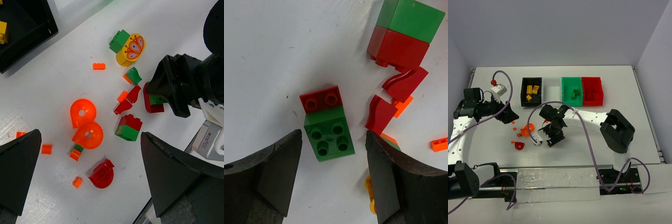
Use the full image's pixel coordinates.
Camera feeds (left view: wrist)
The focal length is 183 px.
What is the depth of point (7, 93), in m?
0.303
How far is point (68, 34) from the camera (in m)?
0.350
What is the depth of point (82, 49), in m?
0.354
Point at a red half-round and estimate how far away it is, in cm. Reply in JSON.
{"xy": [102, 173], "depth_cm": 31.9}
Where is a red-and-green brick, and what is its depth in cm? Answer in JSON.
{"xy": [128, 127], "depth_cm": 33.1}
